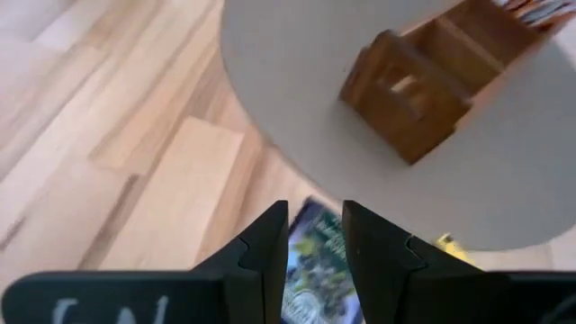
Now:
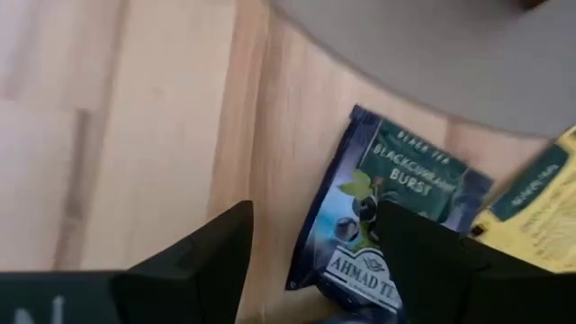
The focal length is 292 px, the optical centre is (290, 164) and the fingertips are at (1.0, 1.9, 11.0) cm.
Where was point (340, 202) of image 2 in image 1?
[291, 255]
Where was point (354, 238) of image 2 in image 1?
[296, 282]
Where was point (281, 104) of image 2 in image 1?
[261, 191]
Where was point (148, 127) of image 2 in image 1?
[173, 190]
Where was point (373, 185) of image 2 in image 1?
[315, 247]
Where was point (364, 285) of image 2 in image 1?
[298, 319]
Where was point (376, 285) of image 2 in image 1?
[307, 320]
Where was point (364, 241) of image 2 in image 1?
[304, 284]
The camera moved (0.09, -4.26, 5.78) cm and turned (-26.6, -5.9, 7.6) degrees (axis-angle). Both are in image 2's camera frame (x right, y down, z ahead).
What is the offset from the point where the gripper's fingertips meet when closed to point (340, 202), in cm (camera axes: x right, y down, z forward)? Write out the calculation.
Same point in image 1: (291, 255)
Lens distortion: small
With the camera's turn undone = (291, 255) rotated by (26.6, 5.9, -7.6) degrees = (324, 114)
Parallax in y = 114 - 202 = -88 px
Pixels from centre = 114 - 164 = -50 px
Depth = (focal length * move down - pixels from centre * move ahead) / parallax = (292 * (-4.26) - (-50) * 5.78) / (-88) = (-1243.92 - (-289)) / (-88) = -954.92 / (-88) = 10.9 cm
Right of the camera = (x - centre x) * depth / focal length = (340 - 290) * 10.9 / 292 = 1.9 cm
Down from the camera = (y - centre y) * depth / focal length = (202 - 164) * 10.9 / 292 = 1.4 cm
From the fingertips = (right, down, depth) - fingertips = (1.9, 1.4, 10.9) - (1.0, 1.9, 11.0) = (0.9, -0.5, -0.1) cm
Would the fingertips close on that exact spot? yes
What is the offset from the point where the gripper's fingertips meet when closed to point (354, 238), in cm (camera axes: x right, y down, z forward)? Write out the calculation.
Same point in image 1: (296, 282)
Lens distortion: small
With the camera's turn undone = (296, 282) rotated by (26.6, 5.9, -7.6) degrees = (331, 138)
Parallax in y = 138 - 238 = -100 px
Pixels from centre = 138 - 164 = -26 px
Depth = (focal length * move down - pixels from centre * move ahead) / parallax = (292 * (-4.26) - (-26) * 5.78) / (-100) = (-1243.92 - (-150.28)) / (-100) = -1093.64 / (-100) = 10.9 cm
Right of the camera = (x - centre x) * depth / focal length = (354 - 290) * 10.9 / 292 = 2.4 cm
Down from the camera = (y - centre y) * depth / focal length = (238 - 164) * 10.9 / 292 = 2.8 cm
From the fingertips = (right, down, depth) - fingertips = (2.4, 2.8, 10.9) - (1.0, 1.9, 11.0) = (1.4, 0.9, -0.1) cm
Would the fingertips close on that exact spot? yes
